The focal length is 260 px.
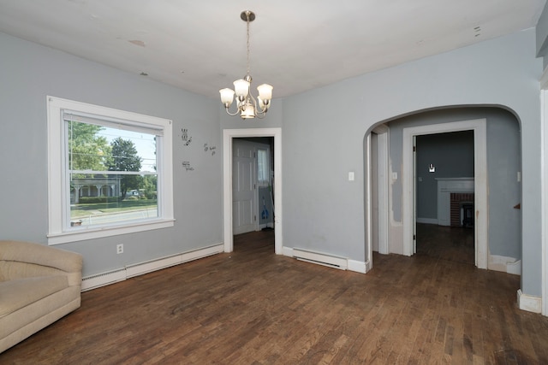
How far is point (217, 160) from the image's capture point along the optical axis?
4605 mm

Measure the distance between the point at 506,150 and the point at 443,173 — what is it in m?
4.26

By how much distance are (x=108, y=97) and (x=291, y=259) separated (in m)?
3.52

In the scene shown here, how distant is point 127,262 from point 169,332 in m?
1.64

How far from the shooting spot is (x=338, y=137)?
3.82 meters

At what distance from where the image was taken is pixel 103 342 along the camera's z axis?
2080 mm

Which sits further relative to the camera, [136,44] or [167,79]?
[167,79]

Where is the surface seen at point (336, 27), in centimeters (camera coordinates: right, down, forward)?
(60, -149, 245)

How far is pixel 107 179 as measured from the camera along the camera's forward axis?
3.39 meters

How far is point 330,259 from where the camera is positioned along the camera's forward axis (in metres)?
3.83

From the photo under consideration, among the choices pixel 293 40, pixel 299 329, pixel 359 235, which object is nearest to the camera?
pixel 299 329

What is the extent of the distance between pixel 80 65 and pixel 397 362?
4.36 meters

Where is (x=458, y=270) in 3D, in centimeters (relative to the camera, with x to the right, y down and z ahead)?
(259, 124, 359)

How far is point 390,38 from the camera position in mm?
2646

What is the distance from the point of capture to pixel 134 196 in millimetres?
3684

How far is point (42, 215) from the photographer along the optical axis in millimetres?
2781

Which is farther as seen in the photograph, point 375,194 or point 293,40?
point 375,194

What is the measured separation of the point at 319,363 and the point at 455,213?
22.9ft

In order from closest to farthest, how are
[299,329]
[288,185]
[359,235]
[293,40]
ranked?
1. [299,329]
2. [293,40]
3. [359,235]
4. [288,185]

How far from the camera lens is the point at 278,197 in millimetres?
4527

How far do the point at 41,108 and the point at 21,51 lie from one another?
1.92 ft

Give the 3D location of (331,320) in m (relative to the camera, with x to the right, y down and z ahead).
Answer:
(0.54, 1.29, 2.38)

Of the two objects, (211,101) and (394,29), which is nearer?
(394,29)
